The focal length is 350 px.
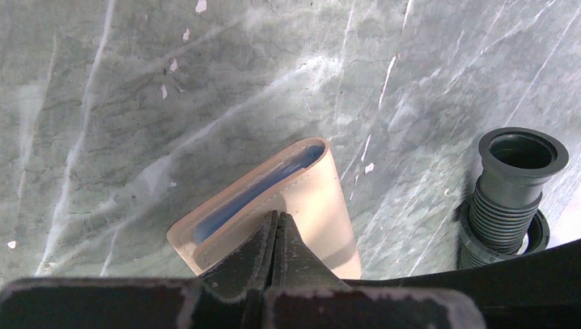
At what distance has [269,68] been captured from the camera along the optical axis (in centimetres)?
13.6

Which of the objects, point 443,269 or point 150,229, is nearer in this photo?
point 150,229

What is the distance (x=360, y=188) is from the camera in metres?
0.206

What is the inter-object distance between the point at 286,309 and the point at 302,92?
127 millimetres

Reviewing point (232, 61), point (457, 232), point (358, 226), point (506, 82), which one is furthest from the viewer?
point (457, 232)

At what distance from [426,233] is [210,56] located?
242mm

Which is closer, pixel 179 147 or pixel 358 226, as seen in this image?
pixel 179 147

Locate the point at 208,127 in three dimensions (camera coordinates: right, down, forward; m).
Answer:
(-0.031, -0.014, 0.132)

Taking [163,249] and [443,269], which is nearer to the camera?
[163,249]

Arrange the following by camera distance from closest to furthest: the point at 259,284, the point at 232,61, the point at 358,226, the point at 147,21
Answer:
1. the point at 259,284
2. the point at 147,21
3. the point at 232,61
4. the point at 358,226

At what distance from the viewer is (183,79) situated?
0.118 meters

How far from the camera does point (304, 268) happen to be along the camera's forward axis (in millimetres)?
85

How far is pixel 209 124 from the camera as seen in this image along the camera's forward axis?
0.431 feet

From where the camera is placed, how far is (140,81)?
111mm

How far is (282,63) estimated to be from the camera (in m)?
0.139

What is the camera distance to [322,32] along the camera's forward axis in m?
0.143

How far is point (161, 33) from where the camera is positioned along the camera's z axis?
109 millimetres

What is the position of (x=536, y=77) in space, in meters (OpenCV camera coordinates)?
(0.204, -0.072, 0.287)

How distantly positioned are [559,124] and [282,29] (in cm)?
38.2

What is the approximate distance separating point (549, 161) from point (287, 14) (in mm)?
219

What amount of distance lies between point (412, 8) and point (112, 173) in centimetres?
14.9

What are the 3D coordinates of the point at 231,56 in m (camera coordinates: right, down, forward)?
(-0.021, -0.038, 0.125)

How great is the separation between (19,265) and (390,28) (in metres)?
0.174
